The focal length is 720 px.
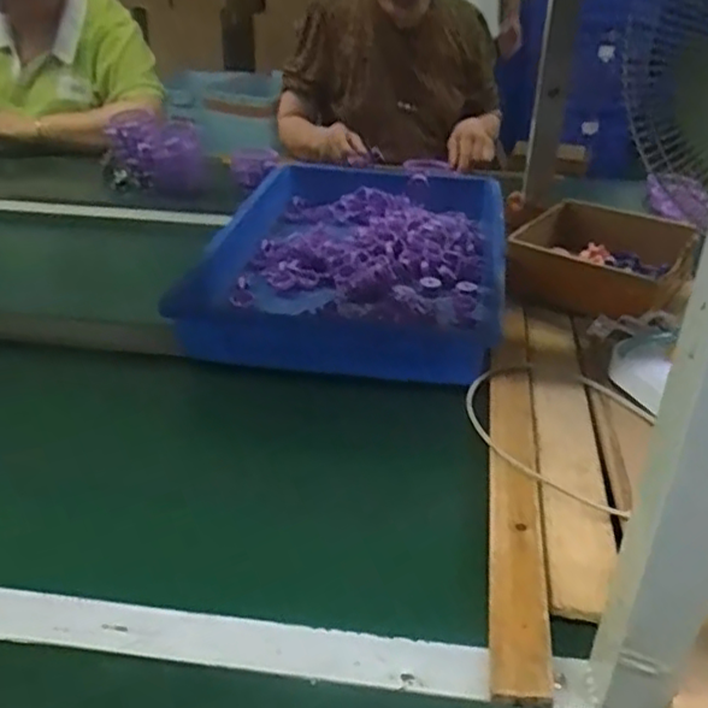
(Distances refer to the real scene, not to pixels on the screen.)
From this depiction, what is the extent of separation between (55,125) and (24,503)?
82.1 centimetres

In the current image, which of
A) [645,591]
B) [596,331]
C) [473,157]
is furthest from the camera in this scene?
[473,157]

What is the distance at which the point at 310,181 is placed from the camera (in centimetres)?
114.8

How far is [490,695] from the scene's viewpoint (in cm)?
46.1

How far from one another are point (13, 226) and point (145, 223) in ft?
0.794

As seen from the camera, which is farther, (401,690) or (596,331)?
(596,331)

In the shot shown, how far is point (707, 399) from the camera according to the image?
32.6 cm

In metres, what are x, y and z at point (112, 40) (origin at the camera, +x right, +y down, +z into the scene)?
(-0.451, -0.586, 1.340)

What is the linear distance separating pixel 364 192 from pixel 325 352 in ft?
1.388

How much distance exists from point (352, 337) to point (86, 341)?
1.057 ft

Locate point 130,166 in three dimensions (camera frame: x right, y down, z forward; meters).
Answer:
(-0.407, -0.341, 1.308)

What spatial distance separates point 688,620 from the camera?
0.402m

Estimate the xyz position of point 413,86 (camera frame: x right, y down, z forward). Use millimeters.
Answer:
(111, -498, 1334)

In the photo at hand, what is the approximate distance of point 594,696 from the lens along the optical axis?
18.29 inches

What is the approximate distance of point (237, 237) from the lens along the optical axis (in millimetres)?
939

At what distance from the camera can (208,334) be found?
31.90 inches

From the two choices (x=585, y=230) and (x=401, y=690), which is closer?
(x=401, y=690)

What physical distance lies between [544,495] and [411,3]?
1029mm

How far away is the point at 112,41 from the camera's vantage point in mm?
1340

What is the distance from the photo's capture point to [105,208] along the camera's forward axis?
123.8 centimetres

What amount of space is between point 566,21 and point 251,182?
22.71 inches

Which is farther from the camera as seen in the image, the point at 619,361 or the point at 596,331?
the point at 596,331

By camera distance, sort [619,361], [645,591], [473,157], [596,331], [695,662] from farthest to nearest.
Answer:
[473,157], [596,331], [619,361], [695,662], [645,591]
